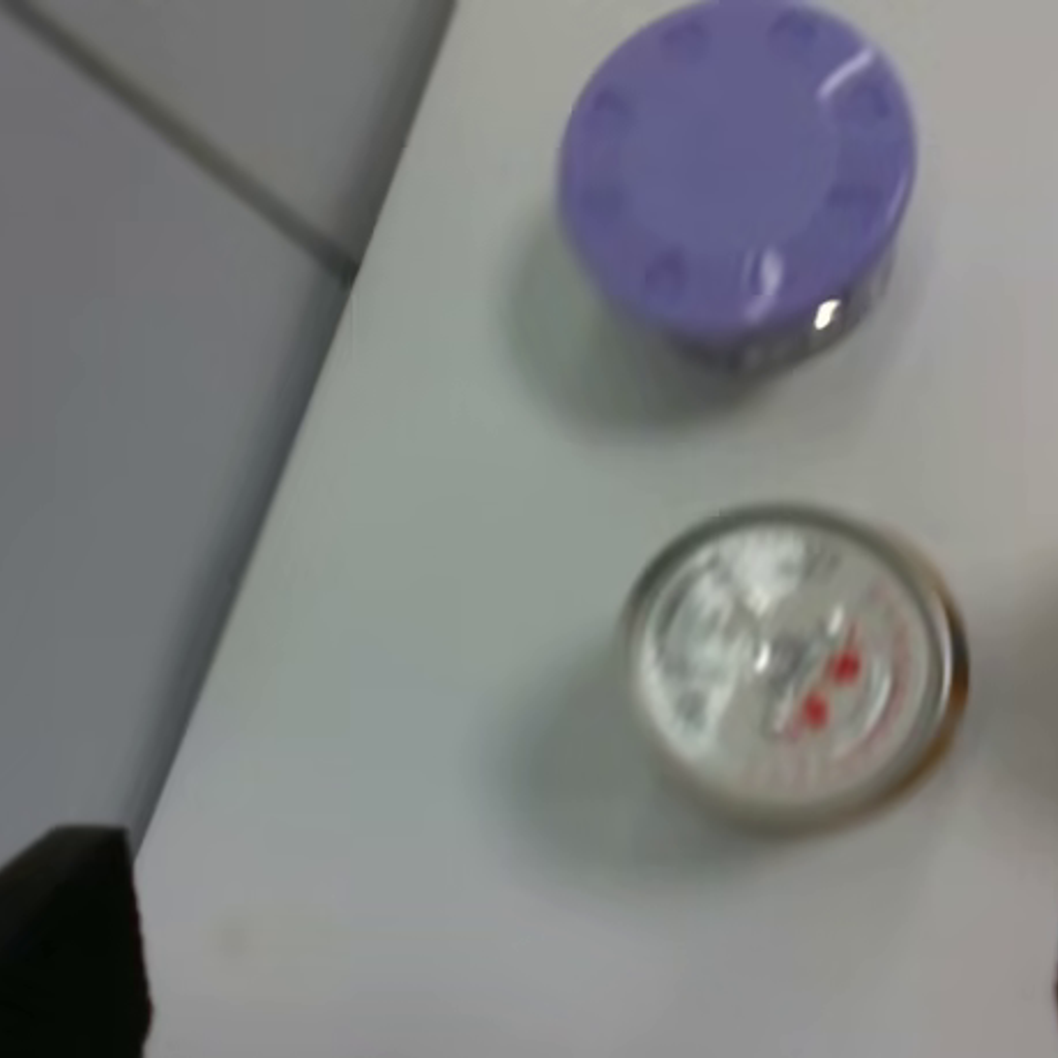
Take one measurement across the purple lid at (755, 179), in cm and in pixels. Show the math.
Physical size ≈ 7.5 cm
Opposite edges: (588, 81), (888, 257)
Size in the image = √((888 − 588)² + (257 − 81)²) = 348 px
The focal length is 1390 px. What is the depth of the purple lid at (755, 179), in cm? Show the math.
Distance from the camera = focal length × physical size ÷ size in the image = 1390 × 7.5 ÷ 348 = 30.0 cm
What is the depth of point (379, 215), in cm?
39.4
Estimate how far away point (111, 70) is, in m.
0.329
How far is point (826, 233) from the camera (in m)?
0.286
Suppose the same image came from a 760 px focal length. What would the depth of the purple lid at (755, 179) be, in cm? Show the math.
Distance from the camera = focal length × physical size ÷ size in the image = 760 × 7.5 ÷ 348 = 16.4 cm
